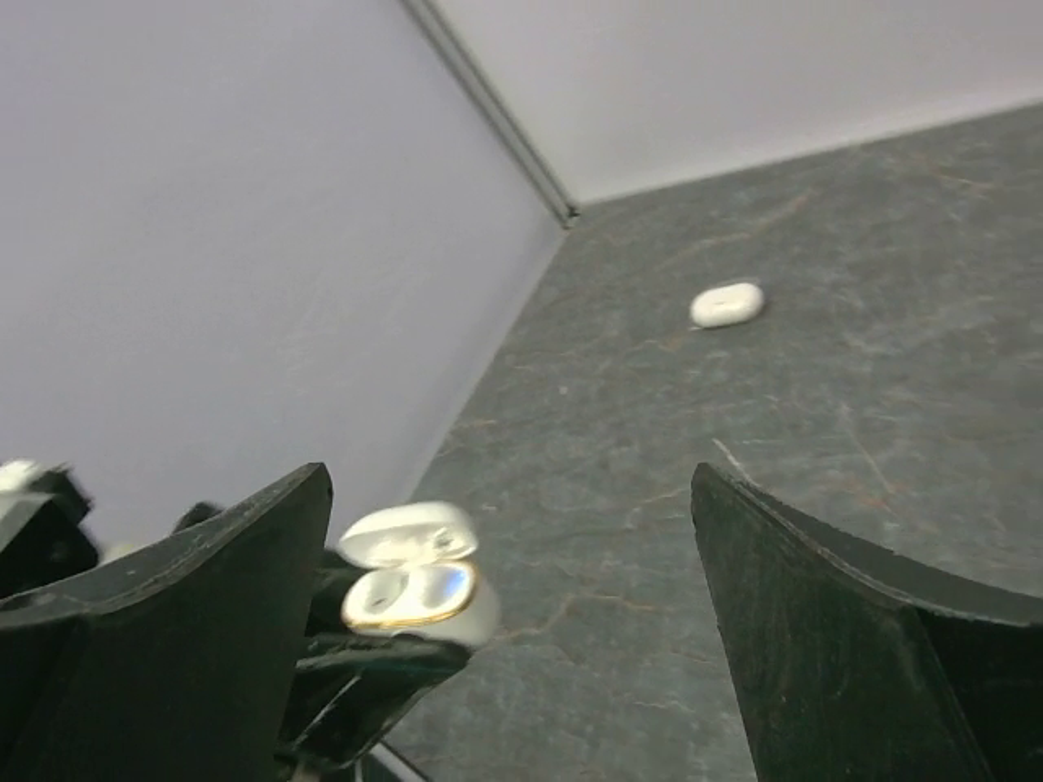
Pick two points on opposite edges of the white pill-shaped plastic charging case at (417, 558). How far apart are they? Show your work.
True size ≈ 4.4 cm
Edges: (414, 503), (422, 636)
Apparent size = √((422 − 414)² + (636 − 503)²) = 133 px
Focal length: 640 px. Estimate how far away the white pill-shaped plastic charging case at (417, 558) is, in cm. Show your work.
Distance = focal length × true size ÷ apparent size = 640 × 4.4 ÷ 133 = 21.2 cm
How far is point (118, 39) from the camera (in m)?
0.590
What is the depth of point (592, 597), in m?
0.507
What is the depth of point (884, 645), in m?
0.072
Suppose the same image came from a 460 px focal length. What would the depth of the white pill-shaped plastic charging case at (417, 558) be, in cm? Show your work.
Distance = focal length × true size ÷ apparent size = 460 × 4.4 ÷ 133 = 15.2 cm
